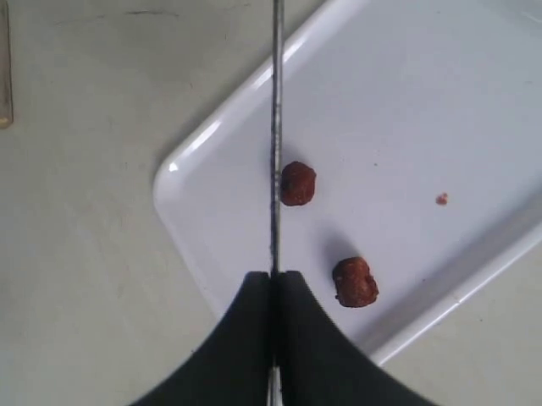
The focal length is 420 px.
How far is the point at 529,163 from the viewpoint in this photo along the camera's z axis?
0.212 metres

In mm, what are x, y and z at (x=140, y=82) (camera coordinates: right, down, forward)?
(-111, -88, 358)

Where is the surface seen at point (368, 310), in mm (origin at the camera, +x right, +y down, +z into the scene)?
(53, 68, 226)

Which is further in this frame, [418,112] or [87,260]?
[87,260]

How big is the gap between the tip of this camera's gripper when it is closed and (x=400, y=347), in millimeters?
120

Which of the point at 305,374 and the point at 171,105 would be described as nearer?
the point at 305,374

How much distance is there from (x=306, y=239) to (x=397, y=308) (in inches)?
2.51

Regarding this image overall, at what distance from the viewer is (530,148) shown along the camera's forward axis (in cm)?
21.4

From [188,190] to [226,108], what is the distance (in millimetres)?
65

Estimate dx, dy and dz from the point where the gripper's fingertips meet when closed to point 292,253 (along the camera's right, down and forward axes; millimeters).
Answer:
(12, 7, 133)

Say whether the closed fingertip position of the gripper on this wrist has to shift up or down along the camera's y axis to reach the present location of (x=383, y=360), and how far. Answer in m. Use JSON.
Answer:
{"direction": "down", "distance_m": 0.054}

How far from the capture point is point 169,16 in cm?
36.5

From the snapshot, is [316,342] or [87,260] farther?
[87,260]

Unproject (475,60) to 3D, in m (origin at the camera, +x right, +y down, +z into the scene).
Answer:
(0.116, -0.071, 0.238)

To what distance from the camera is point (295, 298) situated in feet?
0.320

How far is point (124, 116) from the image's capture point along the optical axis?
355mm

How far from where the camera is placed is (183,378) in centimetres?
6.8

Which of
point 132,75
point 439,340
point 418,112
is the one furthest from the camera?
point 132,75

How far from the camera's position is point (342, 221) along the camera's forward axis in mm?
245

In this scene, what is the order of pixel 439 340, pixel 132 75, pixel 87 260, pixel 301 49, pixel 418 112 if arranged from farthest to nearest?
1. pixel 132 75
2. pixel 87 260
3. pixel 301 49
4. pixel 418 112
5. pixel 439 340

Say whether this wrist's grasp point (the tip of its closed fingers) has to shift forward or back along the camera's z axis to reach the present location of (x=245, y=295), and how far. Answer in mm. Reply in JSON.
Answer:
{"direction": "back", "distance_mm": 21}

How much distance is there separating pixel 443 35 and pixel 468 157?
7.9 cm

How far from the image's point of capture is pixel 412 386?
0.684ft

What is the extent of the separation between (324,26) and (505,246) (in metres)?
0.176

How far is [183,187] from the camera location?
0.998ft

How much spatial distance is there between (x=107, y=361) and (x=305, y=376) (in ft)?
0.891

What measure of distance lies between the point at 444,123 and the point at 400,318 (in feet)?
0.360
